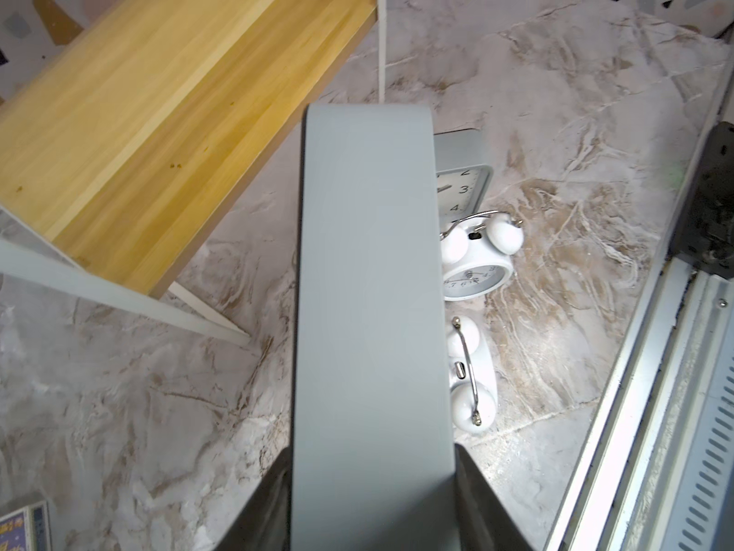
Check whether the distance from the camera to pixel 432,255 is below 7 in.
yes
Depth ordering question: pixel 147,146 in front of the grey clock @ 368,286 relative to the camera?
no
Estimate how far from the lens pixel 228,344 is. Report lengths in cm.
34.2 cm
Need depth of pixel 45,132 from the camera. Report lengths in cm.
23.1 cm
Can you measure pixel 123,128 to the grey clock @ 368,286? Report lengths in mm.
251 mm
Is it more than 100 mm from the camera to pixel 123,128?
yes
